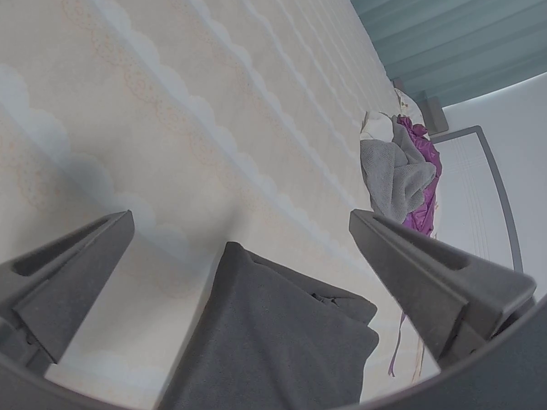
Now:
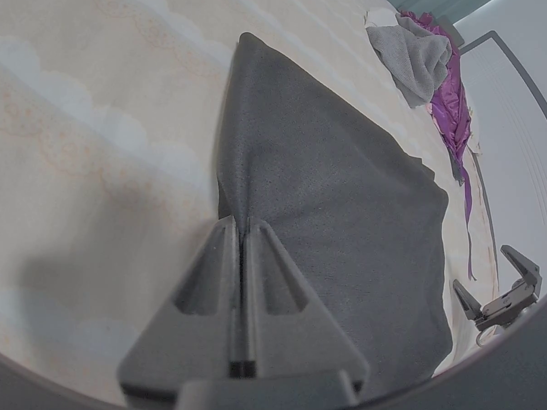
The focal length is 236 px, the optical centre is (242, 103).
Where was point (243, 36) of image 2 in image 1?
[232, 238]
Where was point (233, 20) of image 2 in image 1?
[226, 209]
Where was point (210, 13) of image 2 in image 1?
[203, 207]
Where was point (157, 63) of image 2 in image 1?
[139, 297]
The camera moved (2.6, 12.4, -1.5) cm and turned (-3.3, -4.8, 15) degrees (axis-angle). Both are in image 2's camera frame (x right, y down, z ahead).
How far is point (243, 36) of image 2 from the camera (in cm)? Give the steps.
Same point in image 1: (232, 238)
Lens distortion: too large to triangulate
Depth ≈ 16.0 cm
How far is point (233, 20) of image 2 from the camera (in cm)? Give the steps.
Same point in image 1: (226, 209)
Lens distortion: too large to triangulate
Depth ≈ 17.1 cm
